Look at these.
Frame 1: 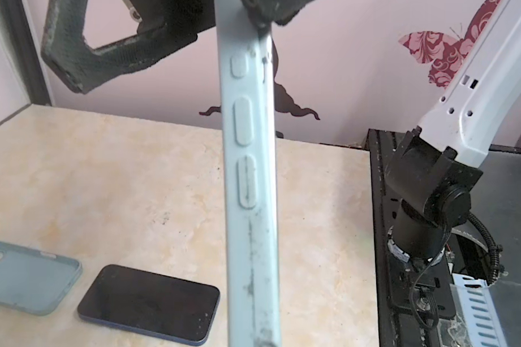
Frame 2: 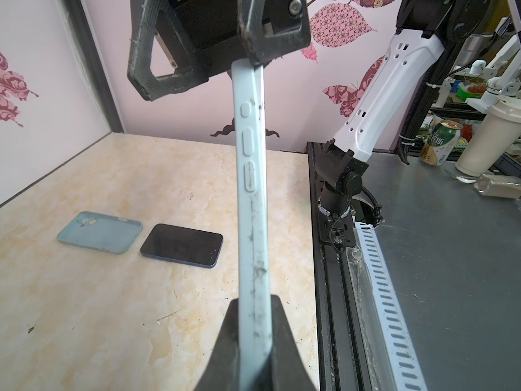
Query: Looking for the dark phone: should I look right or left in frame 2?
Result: left
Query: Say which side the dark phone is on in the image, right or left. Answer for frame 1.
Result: left
